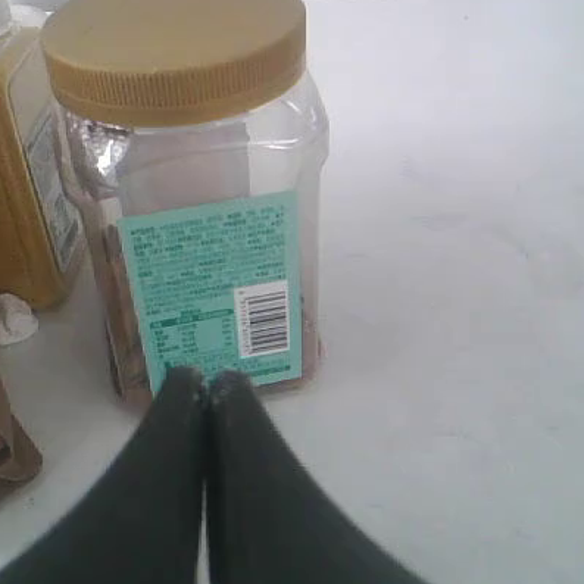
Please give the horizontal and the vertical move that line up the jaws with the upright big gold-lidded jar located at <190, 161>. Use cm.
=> Left by 0.4 cm / up by 0.9 cm.
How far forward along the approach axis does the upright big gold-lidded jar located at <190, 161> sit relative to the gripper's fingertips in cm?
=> 13.3 cm.
